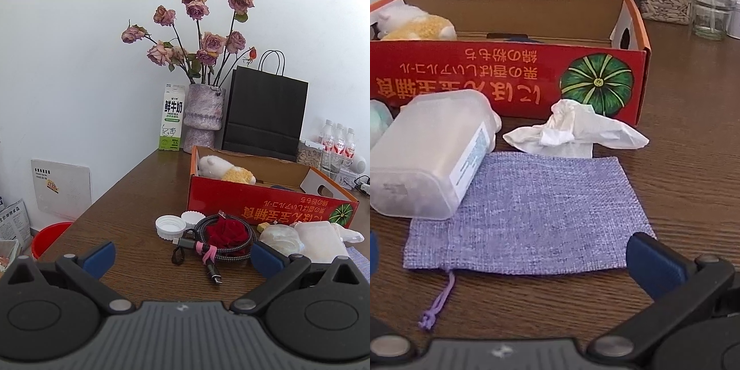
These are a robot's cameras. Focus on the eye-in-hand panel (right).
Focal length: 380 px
The distance from the camera to the pouch located at 529,217 is 8.7in.
At its longest, the jar located at 425,154 measures roughly 4.0in.
Comparing the box located at 478,75 with the jar located at 425,154, the nearer to the camera is the jar.
